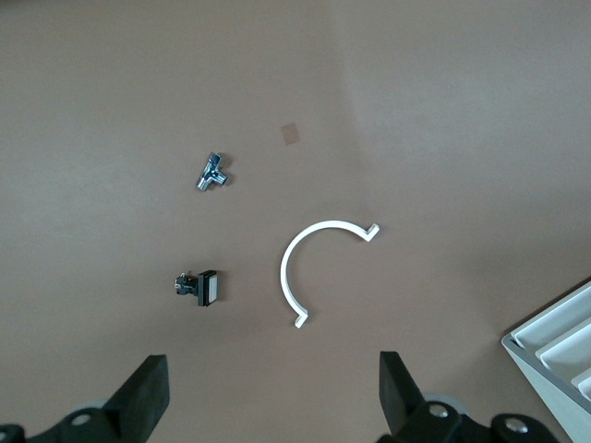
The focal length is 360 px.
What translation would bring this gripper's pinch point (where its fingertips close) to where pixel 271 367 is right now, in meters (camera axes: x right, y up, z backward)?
(-0.034, -0.169, -0.416)

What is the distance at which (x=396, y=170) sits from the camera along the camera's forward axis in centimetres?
54.2

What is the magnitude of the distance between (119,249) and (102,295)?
0.082 meters

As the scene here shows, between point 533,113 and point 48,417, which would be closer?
point 533,113

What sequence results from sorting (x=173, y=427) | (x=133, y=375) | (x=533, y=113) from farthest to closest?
1. (x=173, y=427)
2. (x=533, y=113)
3. (x=133, y=375)

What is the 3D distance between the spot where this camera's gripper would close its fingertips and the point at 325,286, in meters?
0.405

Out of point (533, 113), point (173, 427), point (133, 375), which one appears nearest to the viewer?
point (133, 375)

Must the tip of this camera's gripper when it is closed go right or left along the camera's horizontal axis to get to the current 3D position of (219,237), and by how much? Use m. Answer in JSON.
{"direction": "left", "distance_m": 0.113}

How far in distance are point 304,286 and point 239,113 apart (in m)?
0.284

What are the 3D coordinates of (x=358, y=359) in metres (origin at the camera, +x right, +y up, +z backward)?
(0.097, -0.216, -0.575)

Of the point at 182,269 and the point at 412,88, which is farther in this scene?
the point at 182,269

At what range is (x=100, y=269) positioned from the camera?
572 mm

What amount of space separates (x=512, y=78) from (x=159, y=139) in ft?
1.765

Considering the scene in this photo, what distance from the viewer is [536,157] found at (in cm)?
53.4

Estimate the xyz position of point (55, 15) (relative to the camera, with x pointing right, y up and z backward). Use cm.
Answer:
(-36.4, 31.6, -53.3)

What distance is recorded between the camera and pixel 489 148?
0.535 m

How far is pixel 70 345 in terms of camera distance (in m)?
0.587

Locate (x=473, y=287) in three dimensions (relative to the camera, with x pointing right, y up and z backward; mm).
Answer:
(274, -97, -558)

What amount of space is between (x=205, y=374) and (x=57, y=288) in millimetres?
278

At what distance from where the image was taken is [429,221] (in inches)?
21.61

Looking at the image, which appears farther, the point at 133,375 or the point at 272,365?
the point at 272,365

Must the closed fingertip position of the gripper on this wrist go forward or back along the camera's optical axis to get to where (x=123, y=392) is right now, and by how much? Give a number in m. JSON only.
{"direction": "back", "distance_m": 0.045}

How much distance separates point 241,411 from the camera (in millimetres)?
590

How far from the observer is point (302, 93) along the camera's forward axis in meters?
0.535

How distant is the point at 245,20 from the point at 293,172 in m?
0.234

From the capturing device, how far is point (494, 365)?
1.868 ft

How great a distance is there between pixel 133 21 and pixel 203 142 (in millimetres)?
206
